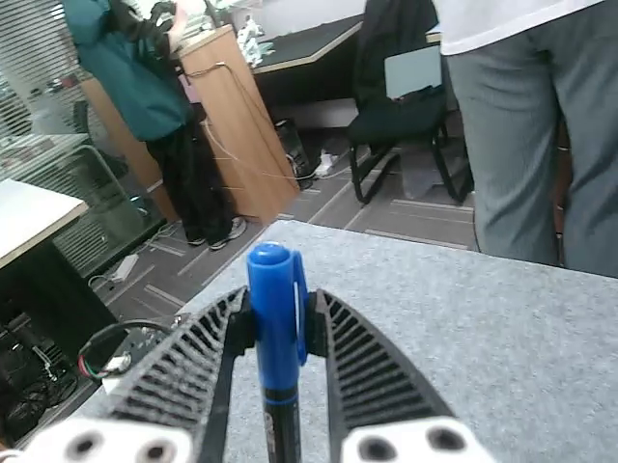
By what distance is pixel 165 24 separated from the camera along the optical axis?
5.329 ft

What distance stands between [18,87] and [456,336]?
2202 millimetres

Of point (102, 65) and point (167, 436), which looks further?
point (102, 65)

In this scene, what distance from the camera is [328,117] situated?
2.30m

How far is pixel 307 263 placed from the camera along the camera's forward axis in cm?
64.8

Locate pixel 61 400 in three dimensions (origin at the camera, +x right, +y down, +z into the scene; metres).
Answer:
(-0.850, 0.611, 1.537)

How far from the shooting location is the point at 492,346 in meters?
0.44

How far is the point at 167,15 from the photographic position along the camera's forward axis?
5.332 feet

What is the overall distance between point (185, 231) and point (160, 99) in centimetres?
66.1

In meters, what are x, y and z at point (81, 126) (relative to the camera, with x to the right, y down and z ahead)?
(-1.086, -0.488, 2.147)

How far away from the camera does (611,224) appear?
0.76m

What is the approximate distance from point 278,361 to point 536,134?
74.1 cm

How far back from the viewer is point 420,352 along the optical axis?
18.24 inches

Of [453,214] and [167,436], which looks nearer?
[167,436]

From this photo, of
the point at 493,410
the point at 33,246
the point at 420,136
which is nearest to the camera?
the point at 493,410

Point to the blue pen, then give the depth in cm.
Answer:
[276, 357], 13.3 cm

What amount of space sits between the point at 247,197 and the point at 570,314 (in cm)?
166.2

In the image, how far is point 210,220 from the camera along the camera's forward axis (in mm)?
1982
